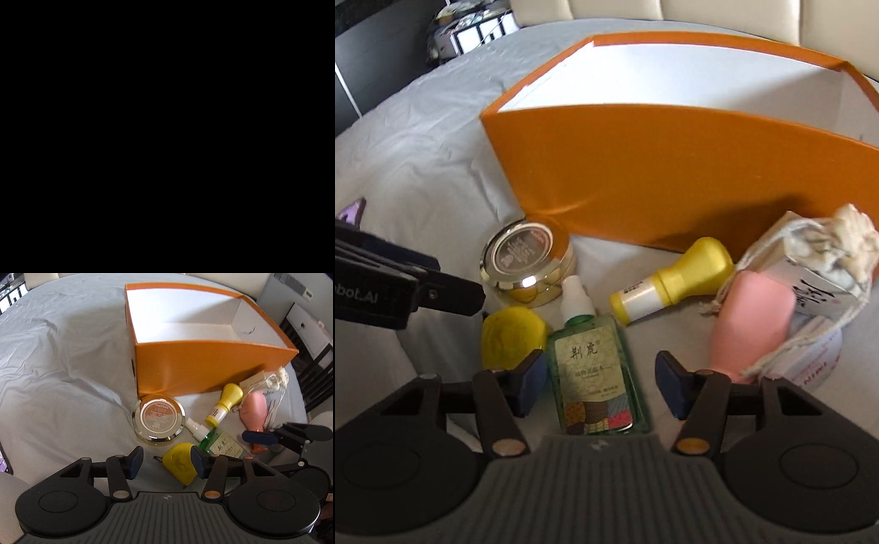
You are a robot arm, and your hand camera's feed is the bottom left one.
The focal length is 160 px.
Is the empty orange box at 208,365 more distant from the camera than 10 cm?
yes
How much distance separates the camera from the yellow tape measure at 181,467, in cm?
19.3
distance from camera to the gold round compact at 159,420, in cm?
20.8
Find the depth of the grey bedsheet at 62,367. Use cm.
25.1
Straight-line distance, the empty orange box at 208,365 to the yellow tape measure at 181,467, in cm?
13.9
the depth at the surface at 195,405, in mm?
249
